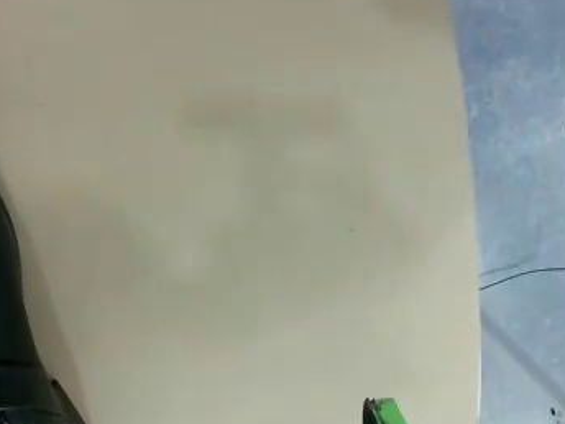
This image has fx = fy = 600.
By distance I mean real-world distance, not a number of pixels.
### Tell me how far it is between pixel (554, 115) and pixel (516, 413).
0.85 m

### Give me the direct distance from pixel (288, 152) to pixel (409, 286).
0.12 m

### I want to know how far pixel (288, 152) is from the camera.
0.32 m

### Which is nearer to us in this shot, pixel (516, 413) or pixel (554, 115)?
pixel (554, 115)

